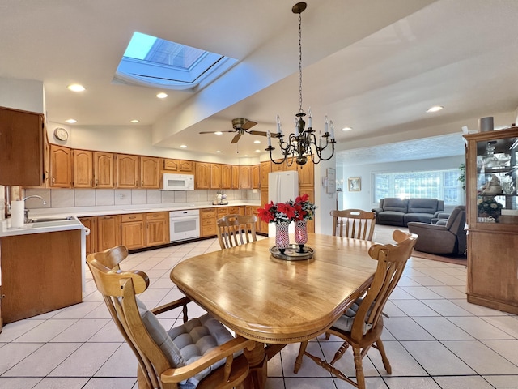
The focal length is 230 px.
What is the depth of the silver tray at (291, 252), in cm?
178.0
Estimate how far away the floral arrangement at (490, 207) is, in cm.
240.6
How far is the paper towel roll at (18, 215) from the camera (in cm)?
239.8
